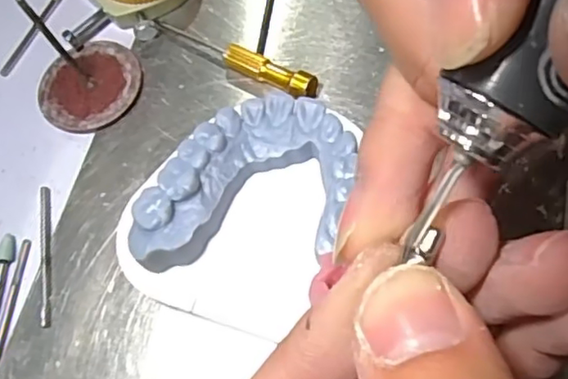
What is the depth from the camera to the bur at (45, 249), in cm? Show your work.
Opposite edges: (45, 186), (45, 328)
Actual size parallel to the image plane ≈ 4.3 cm
Apparent size = 328 - 186 = 142 px
Focal length ≈ 610 px
Depth = focal length · actual size / apparent size = 610 · 4.3 / 142 = 18.5 cm
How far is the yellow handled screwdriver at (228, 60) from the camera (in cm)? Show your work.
Opposite edges: (151, 23), (320, 90)
Actual size parallel to the image plane ≈ 6.0 cm
Apparent size = √((320 - 151)² + (90 - 23)²) = 182 px
Depth = focal length · actual size / apparent size = 610 · 6.0 / 182 = 20.1 cm
